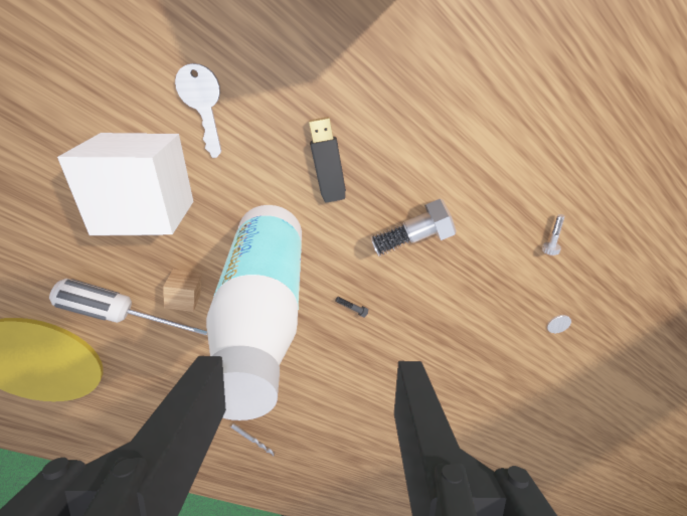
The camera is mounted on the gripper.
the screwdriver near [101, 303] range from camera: 25.2 centimeters
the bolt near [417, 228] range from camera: 23.5 centimeters
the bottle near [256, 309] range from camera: 16.0 centimeters
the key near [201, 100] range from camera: 19.9 centimeters
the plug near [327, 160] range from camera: 21.7 centimeters
